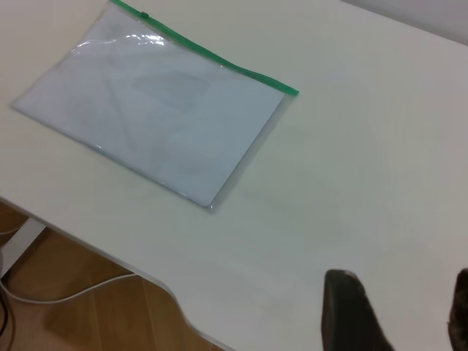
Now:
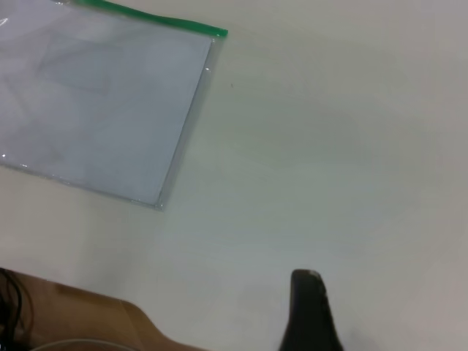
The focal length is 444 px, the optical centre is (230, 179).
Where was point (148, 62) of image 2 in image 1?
[227, 98]
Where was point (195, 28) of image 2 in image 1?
[271, 84]
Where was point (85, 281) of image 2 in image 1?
[129, 256]
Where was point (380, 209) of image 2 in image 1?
[410, 260]
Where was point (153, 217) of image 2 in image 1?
[203, 217]
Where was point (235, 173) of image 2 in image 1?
[283, 199]
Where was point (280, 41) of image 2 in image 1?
[341, 108]
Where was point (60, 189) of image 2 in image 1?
[127, 175]
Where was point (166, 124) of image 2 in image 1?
[231, 147]
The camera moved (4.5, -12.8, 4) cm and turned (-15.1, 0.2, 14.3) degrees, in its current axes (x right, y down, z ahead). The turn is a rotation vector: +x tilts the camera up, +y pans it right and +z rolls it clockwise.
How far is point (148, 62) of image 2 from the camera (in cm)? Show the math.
Same point in image 1: (227, 98)
Lens distortion: small
Corrected for the turn = (227, 98) rotated by (15.1, -0.2, -14.3) degrees = (188, -27)
Shift in y = -27 - 62 = -89 px
Pixels from centre = -27 - 179 = -206 px
Depth = (focal length × move down - pixels from centre × move ahead) / shift = (444 × (-12.8) - (-206) × 4) / (-89) = (-5683.2 - (-824)) / (-89) = -4859.2 / (-89) = 54.6 cm
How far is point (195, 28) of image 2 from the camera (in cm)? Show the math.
Same point in image 1: (271, 84)
Lens distortion: small
Corrected for the turn = (271, 84) rotated by (15.1, -0.2, -14.3) degrees = (231, -56)
Shift in y = -56 - 28 = -84 px
Pixels from centre = -56 - 179 = -235 px
Depth = (focal length × move down - pixels from centre × move ahead) / shift = (444 × (-12.8) - (-235) × 4) / (-84) = (-5683.2 - (-940)) / (-84) = -4743.2 / (-84) = 56.5 cm
